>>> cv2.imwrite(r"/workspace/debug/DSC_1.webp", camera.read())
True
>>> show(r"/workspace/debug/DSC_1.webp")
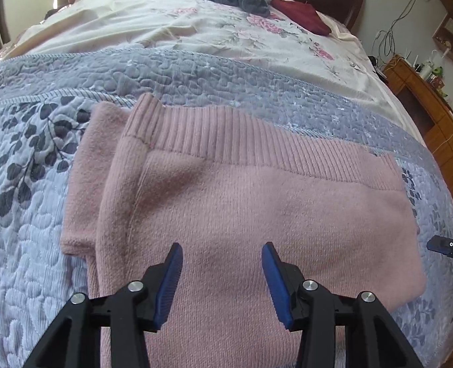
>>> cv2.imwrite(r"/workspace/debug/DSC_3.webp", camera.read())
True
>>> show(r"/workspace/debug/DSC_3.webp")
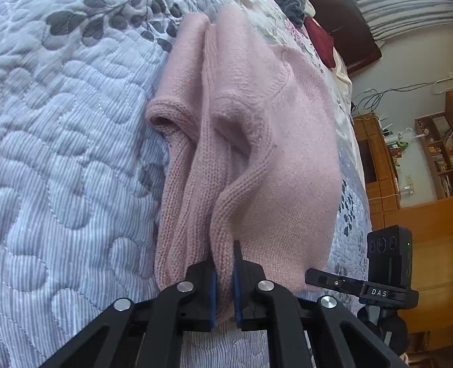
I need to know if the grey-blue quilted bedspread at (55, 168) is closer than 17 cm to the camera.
yes
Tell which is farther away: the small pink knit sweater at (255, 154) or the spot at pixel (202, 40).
spot at pixel (202, 40)
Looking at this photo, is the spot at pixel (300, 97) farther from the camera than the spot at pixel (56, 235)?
yes
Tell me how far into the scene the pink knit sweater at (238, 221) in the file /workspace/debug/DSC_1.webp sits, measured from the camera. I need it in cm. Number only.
17.1
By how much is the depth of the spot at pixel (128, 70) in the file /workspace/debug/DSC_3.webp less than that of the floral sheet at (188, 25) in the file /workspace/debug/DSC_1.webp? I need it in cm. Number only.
27.4
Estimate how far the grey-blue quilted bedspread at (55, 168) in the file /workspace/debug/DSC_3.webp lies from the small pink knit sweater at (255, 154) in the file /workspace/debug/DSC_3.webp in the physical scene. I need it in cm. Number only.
10.0
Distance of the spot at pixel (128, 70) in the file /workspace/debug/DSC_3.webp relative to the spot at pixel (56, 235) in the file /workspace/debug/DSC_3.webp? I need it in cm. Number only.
11.4
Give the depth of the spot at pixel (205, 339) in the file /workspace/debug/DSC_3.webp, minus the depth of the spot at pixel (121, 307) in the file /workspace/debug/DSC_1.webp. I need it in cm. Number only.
4.8
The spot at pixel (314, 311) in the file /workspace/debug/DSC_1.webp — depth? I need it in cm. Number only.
5.9
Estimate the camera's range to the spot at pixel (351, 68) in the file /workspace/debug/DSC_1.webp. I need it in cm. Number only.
60.9
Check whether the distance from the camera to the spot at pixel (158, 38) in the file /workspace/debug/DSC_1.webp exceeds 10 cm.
yes
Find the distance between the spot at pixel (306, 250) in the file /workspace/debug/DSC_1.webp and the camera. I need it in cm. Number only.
17.6
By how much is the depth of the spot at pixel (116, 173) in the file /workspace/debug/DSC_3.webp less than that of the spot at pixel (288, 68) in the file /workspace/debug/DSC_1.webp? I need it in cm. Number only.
29.3
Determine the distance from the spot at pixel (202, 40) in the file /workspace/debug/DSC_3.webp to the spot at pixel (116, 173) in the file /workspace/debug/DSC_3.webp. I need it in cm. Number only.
13.2
